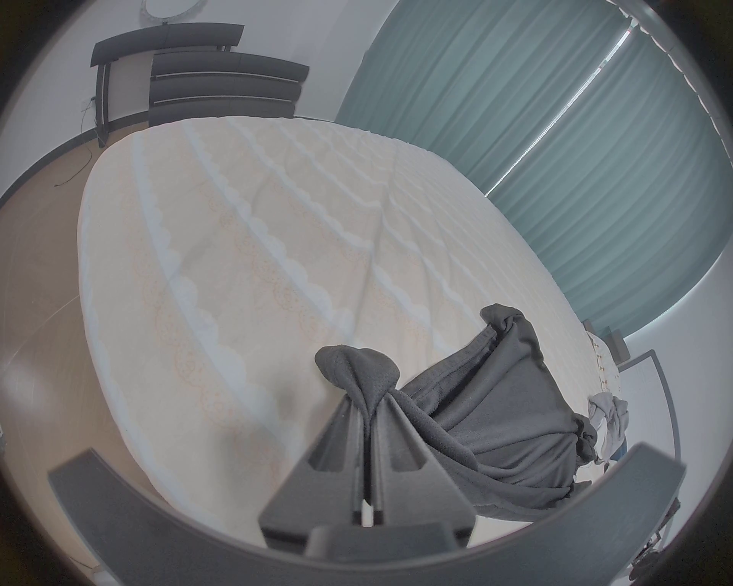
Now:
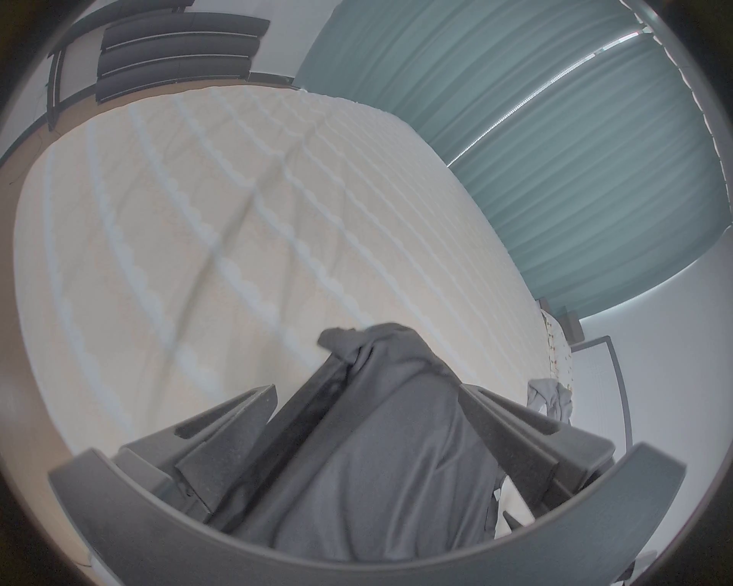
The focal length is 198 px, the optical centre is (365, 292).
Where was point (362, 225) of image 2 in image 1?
[456, 248]
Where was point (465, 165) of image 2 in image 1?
[502, 194]
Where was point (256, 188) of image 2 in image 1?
[378, 210]
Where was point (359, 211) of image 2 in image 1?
[450, 237]
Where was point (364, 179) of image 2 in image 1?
[442, 209]
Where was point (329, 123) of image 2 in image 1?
[400, 161]
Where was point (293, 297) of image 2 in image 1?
[433, 303]
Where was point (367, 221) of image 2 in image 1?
[458, 245]
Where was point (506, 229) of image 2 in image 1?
[545, 253]
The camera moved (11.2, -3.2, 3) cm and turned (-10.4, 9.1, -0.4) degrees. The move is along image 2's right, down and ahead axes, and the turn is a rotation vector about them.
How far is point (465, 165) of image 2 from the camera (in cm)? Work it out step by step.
Match in image 1: (502, 194)
Lens distortion: too large to triangulate
Depth ≈ 113.1 cm
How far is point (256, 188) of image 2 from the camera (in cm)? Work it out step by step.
Match in image 1: (378, 210)
Lens distortion: too large to triangulate
Depth ≈ 20.6 cm
